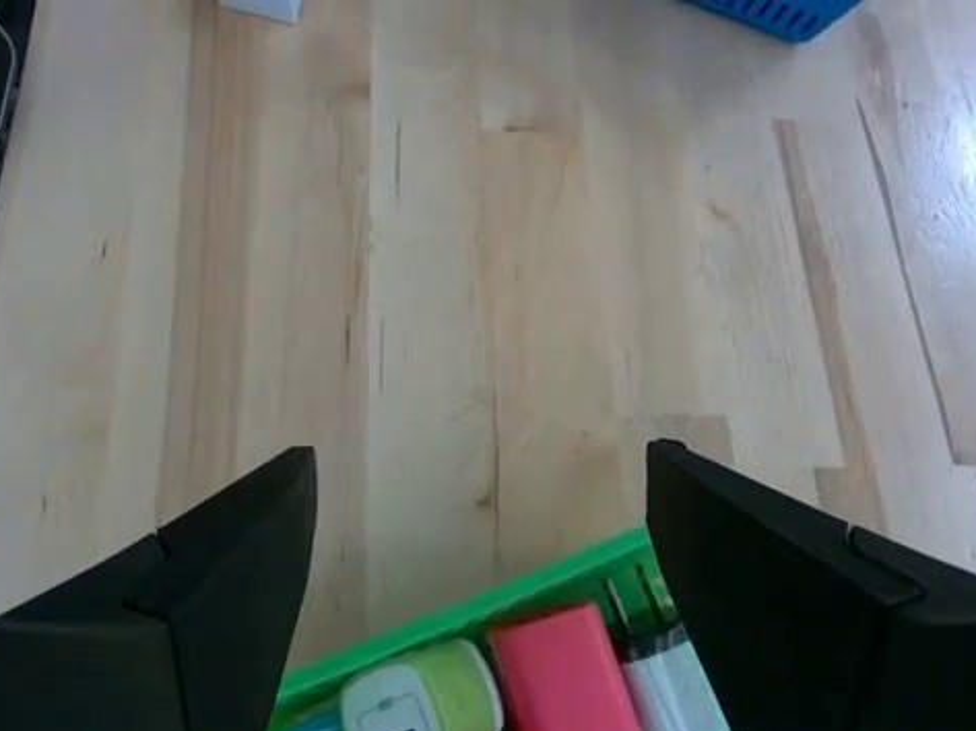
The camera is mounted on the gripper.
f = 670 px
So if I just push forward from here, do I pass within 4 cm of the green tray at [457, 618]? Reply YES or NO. NO
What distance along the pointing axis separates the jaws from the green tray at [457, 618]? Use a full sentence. Along the gripper's pointing direction, the green tray at [457, 618] lies ahead of the fingertips by 4.3 cm.
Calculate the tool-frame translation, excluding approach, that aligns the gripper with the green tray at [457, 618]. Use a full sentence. In gripper coordinates, pointing the fingers straight at the green tray at [457, 618] calls for a shift of 0.4 cm left and 6.6 cm down.
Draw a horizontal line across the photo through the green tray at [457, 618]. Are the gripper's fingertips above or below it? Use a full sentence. The gripper's fingertips appear above the green tray at [457, 618] in the photo.
